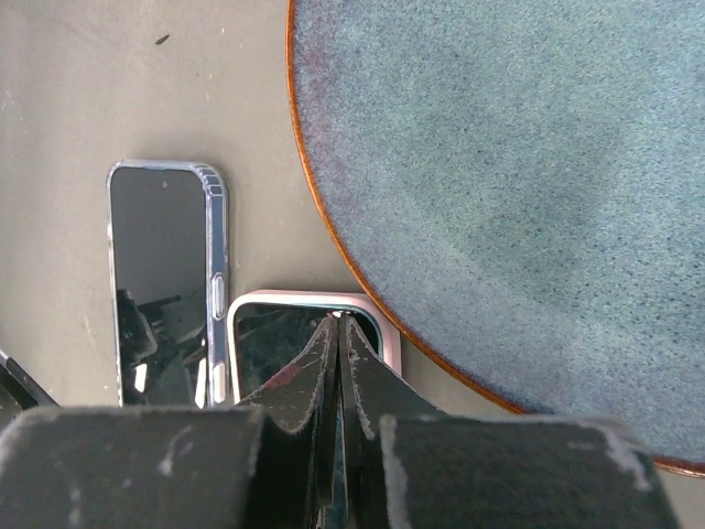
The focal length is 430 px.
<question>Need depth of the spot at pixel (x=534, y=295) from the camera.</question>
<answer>roughly 11.7cm</answer>
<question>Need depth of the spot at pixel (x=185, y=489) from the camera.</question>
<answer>roughly 3.1cm</answer>
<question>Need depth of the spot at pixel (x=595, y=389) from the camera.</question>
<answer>roughly 10.6cm</answer>
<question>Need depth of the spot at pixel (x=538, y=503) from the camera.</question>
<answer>roughly 3.1cm</answer>
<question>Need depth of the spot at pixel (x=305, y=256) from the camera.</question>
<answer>roughly 17.2cm</answer>
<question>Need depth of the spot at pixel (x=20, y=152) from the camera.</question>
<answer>roughly 26.8cm</answer>
